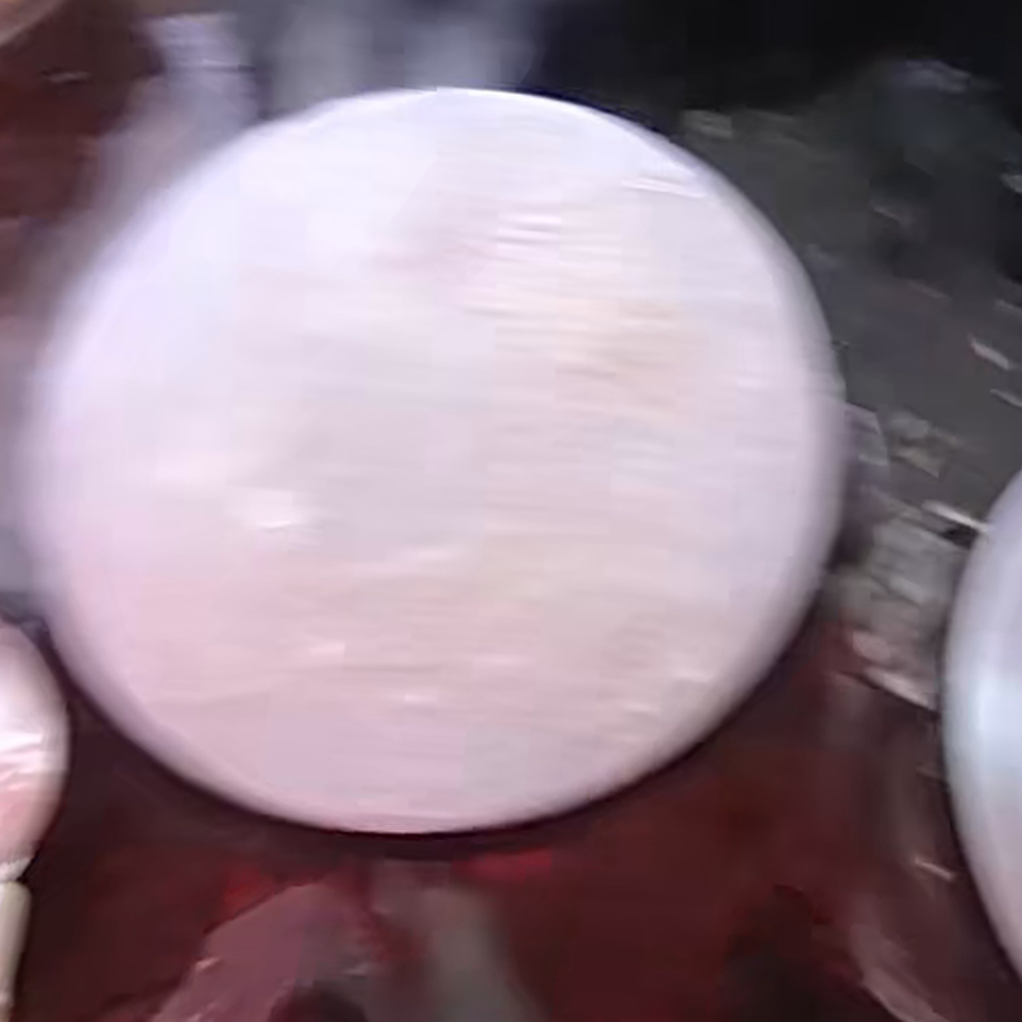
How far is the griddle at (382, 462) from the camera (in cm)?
56.6
